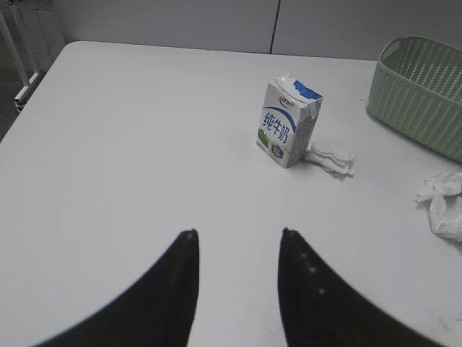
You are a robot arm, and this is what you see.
Q: hand lined up w/ the carton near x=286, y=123 to within 0.032 meters? Answer yes or no.
A: no
Q: How far is it, along the gripper's heading, from the fingertips to the carton?
A: 0.335 meters
